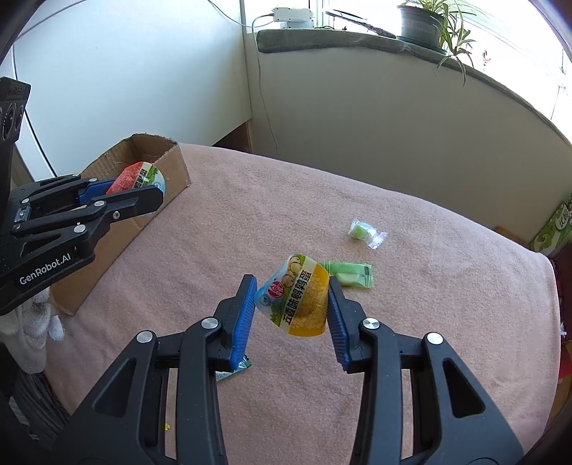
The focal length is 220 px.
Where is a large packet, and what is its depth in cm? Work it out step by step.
Position in the image: (292, 297)
Edges: (277, 326), (326, 270)
Span in the image = √((326 − 277)² + (326 − 270)²) = 74 px
True span ≈ 3.7 cm
Distance = focal length × true span ÷ span in the image = 220 × 3.7 ÷ 74 = 11.0 cm
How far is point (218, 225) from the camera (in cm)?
22.9
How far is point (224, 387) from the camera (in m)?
0.126
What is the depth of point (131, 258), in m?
0.201
